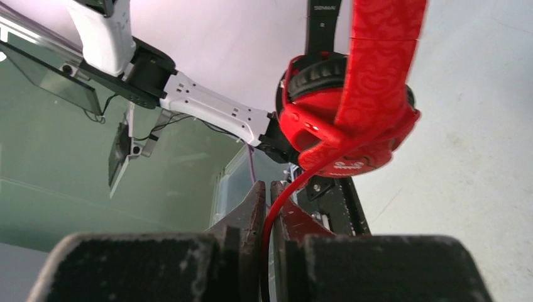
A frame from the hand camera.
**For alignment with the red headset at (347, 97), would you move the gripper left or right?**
right

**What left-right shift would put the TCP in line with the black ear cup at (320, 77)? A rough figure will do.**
3cm right

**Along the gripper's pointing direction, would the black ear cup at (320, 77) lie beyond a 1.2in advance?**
yes

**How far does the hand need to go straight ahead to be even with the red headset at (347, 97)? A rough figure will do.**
about 2cm

